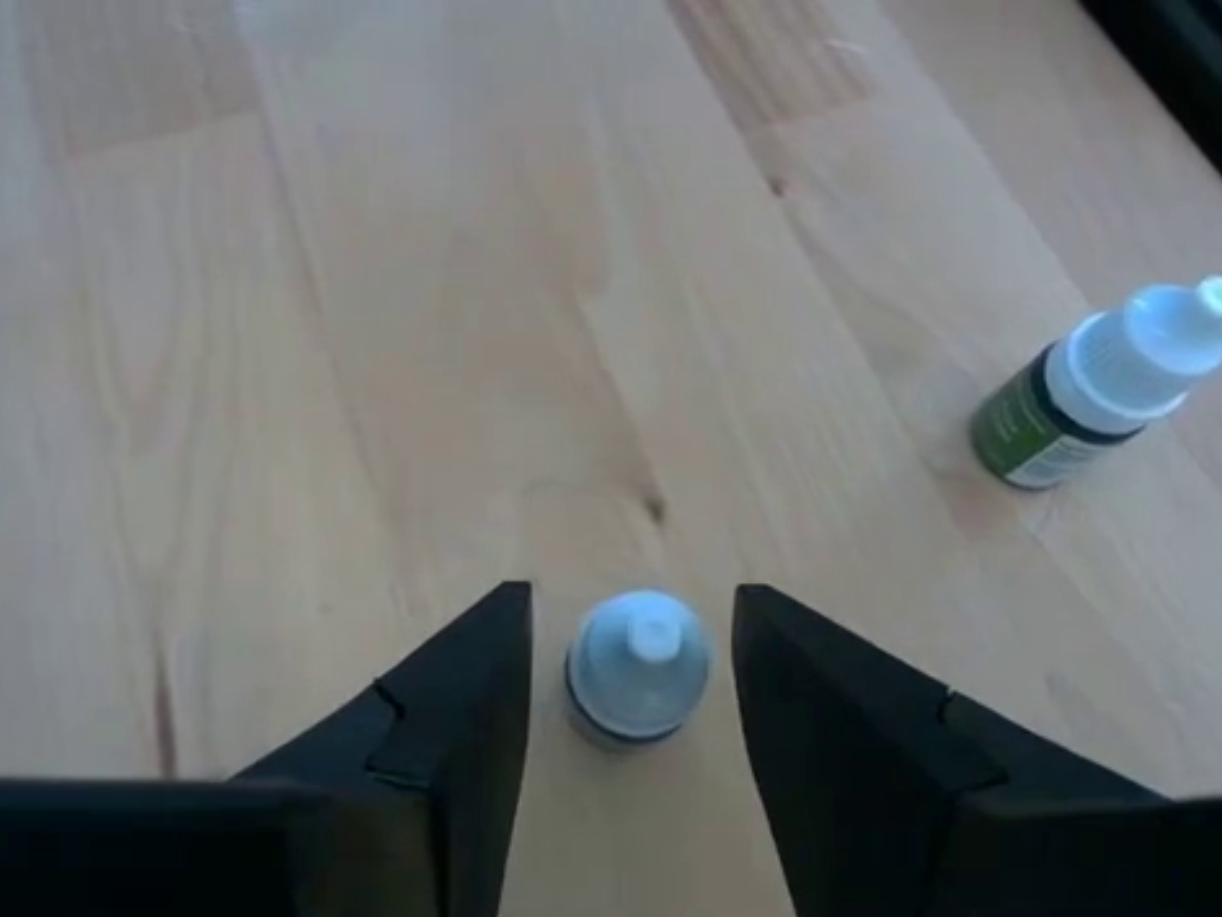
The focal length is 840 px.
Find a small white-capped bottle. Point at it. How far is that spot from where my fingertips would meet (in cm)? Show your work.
Where the fingertips would meet: pixel (630, 619), depth ≈ 11.0 cm
Small white-capped bottle: pixel (1104, 383), depth ≈ 12.0 cm
Forward = object depth − fingertip depth = 12.0 − 11.0 = 1.0 cm
Right of the fingertips ≈ 7.0 cm
Down from the fingertips ≈ -3.2 cm
Total distance = √(forward² + right² + down²) = √(1.0² + 7.0² + (-3.2)²) = 7.8 cm
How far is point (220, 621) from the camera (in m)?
0.14
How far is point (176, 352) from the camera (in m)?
0.16
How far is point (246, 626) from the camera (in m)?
0.14
